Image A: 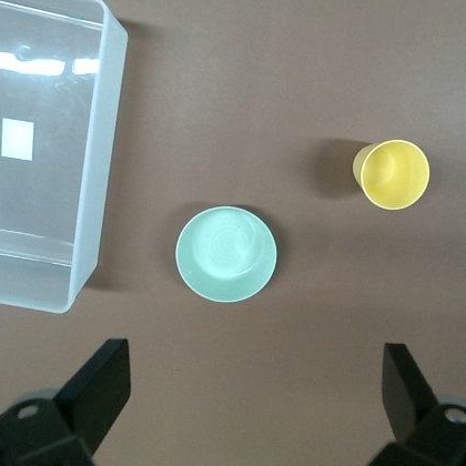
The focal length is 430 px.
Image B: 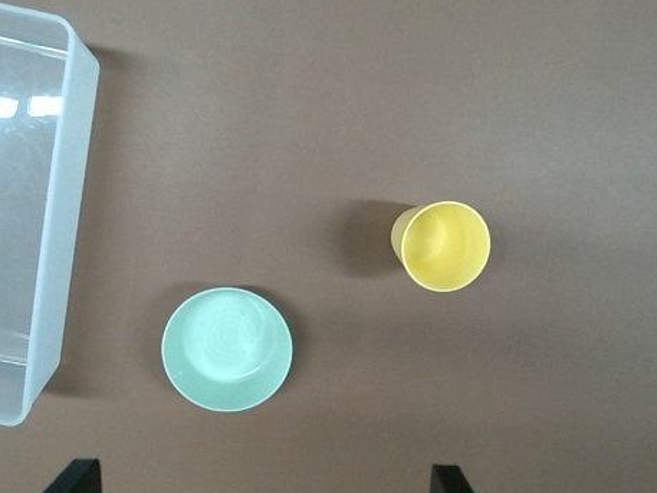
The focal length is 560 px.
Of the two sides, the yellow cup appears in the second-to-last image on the right.
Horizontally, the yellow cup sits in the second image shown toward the right.
